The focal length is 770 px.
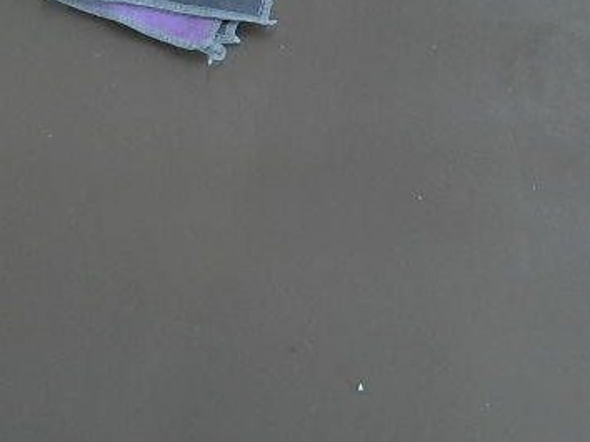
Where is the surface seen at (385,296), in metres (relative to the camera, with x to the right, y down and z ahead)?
(0.047, 0.039, 0.395)

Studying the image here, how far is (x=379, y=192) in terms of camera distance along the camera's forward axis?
408mm

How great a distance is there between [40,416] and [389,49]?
269mm

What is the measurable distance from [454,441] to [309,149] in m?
0.169

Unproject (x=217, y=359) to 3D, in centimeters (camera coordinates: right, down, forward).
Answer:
(-4.0, 7.2, 40.0)

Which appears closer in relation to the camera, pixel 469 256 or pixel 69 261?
pixel 469 256

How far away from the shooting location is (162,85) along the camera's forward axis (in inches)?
17.25

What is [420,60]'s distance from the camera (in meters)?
0.420

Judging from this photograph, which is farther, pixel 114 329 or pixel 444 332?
pixel 114 329

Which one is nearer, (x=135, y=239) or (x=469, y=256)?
(x=469, y=256)

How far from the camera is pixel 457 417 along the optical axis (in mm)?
376

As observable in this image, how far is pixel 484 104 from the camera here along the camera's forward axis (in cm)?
41.0

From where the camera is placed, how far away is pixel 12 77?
0.452 metres

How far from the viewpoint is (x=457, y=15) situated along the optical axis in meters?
0.423

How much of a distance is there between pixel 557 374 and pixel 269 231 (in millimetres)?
165

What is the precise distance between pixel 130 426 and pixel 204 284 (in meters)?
0.081

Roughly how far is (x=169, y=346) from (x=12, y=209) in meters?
0.118

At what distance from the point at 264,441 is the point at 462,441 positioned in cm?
9.9

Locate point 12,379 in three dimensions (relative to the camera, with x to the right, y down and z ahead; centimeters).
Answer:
(-14.8, 8.3, 41.3)

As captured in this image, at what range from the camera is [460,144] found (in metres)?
0.407

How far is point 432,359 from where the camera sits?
1.262ft
